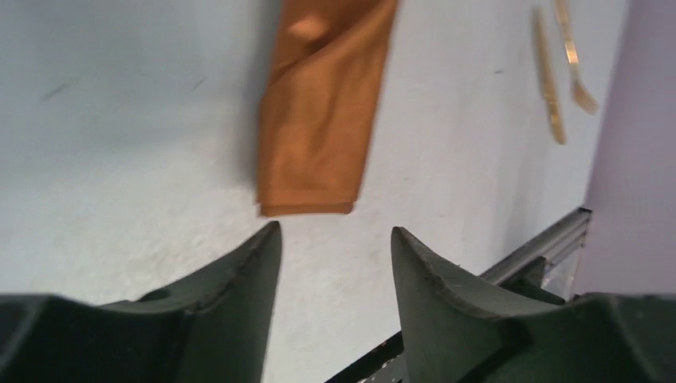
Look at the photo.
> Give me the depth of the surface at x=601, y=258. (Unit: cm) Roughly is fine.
About 69 centimetres.
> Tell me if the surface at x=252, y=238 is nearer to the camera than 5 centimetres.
No.
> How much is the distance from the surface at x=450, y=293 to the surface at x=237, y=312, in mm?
About 53 millimetres.
